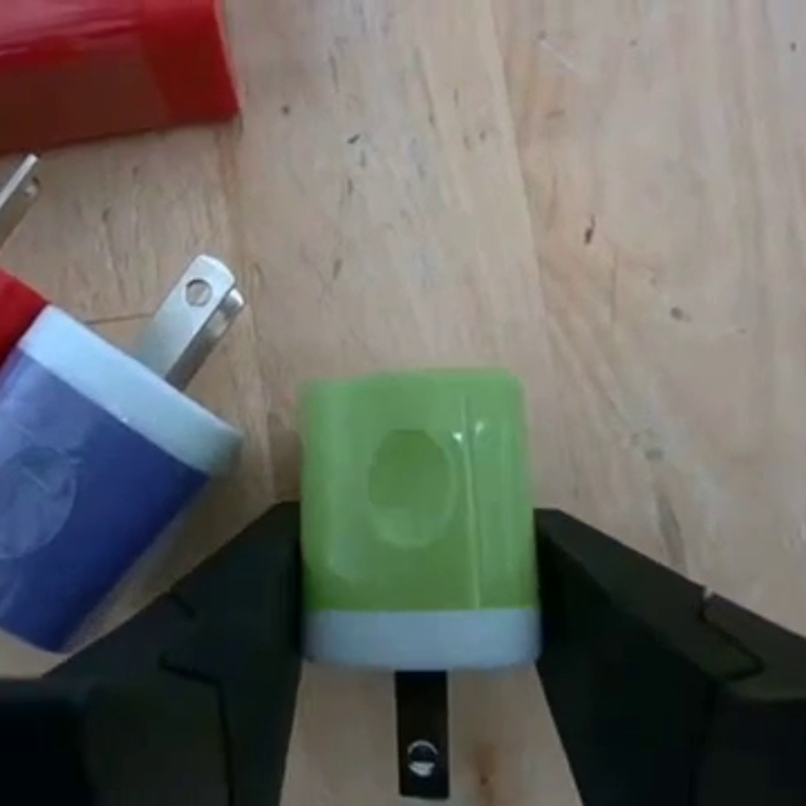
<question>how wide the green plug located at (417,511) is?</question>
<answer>0.03 m wide.</answer>
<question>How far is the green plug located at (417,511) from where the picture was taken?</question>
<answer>Maybe 0.08 m.</answer>
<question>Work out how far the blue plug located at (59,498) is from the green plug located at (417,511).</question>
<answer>roughly 0.04 m</answer>
